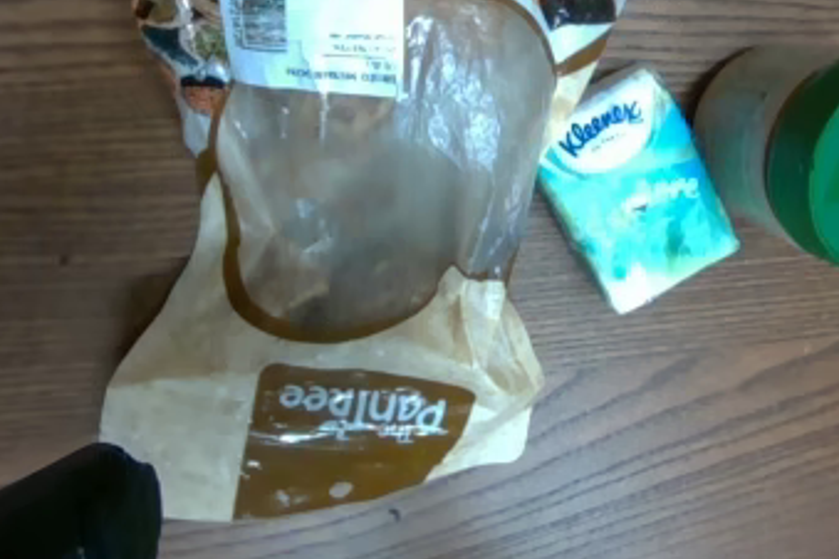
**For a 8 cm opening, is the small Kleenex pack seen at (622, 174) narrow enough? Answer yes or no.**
yes

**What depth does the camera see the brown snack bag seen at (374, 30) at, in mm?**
221 mm

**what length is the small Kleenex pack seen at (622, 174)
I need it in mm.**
72 mm

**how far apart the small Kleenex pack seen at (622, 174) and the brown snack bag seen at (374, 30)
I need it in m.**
0.10 m

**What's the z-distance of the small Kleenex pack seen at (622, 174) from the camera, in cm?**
27 cm

